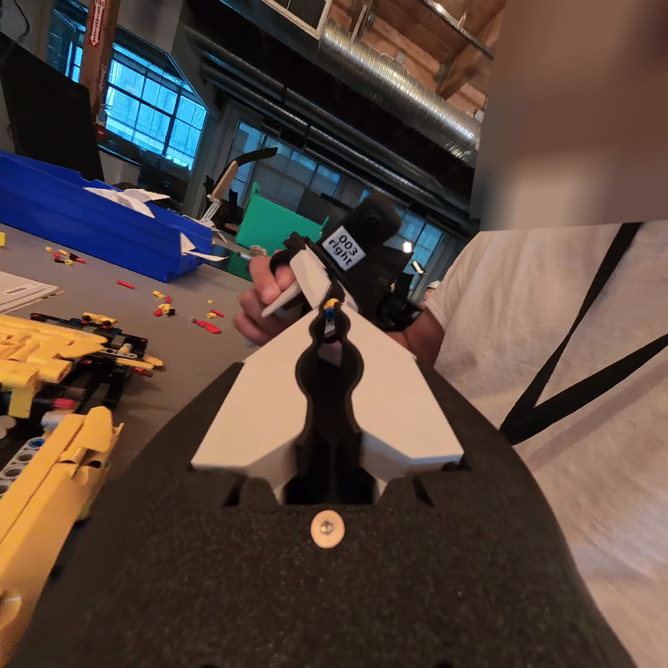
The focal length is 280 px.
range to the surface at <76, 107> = 1.21 metres.
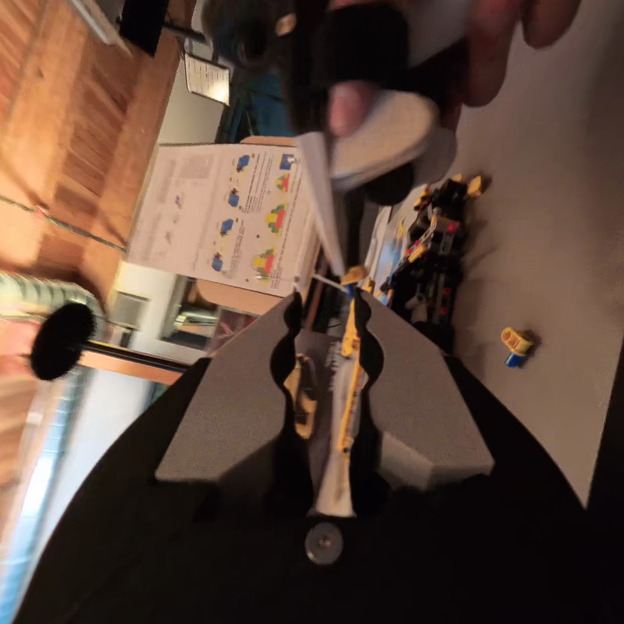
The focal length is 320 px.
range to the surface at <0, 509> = 3.71 metres.
